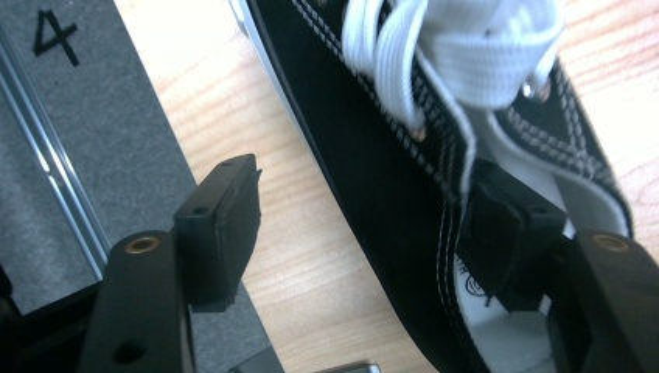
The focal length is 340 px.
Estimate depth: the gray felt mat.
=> 94.0 centimetres
